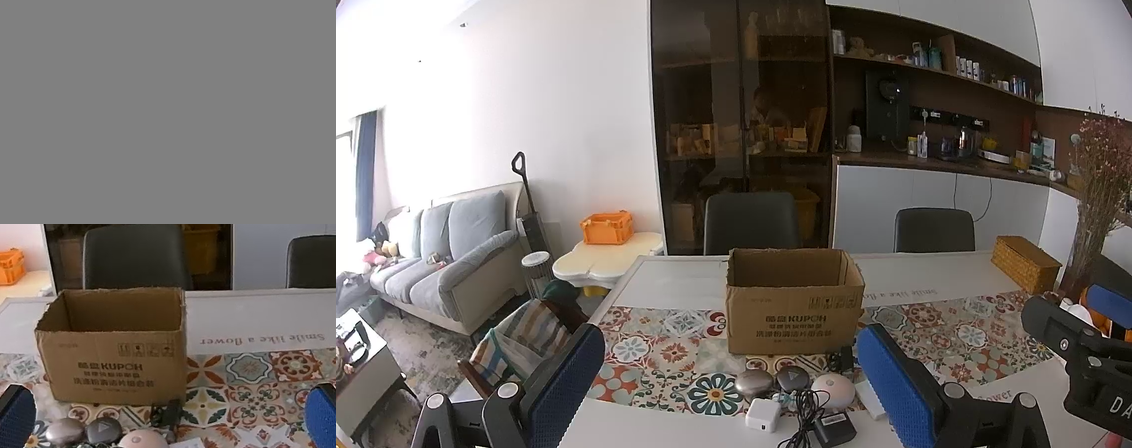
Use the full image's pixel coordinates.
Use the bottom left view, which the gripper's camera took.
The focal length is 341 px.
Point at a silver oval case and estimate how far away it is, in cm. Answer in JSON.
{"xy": [63, 431], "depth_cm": 46.8}
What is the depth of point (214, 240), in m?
1.535
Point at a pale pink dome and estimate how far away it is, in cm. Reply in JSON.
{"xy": [143, 446], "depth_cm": 43.2}
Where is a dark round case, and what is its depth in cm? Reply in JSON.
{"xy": [103, 431], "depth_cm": 46.7}
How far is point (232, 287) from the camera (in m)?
1.428
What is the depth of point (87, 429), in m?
0.476
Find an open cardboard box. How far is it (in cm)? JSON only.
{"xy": [114, 354], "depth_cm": 49.4}
